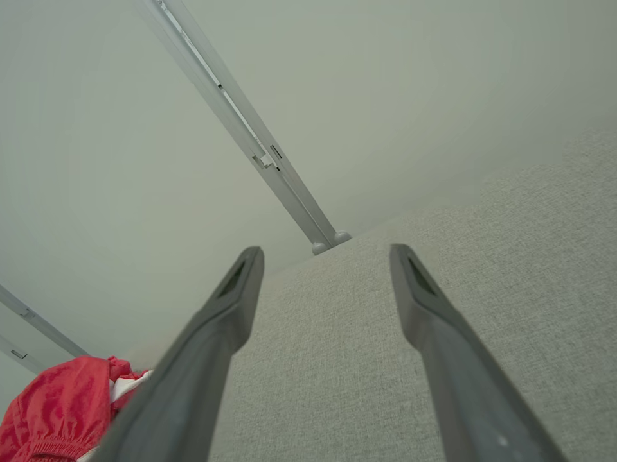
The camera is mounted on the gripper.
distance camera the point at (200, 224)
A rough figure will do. 82 cm, roughly.
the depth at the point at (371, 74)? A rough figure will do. Roughly 60 cm from the viewpoint.
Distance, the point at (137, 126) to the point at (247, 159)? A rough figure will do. I get 26 cm.
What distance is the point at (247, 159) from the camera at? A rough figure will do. 72 cm.
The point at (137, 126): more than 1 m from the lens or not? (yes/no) no
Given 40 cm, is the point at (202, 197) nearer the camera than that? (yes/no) no
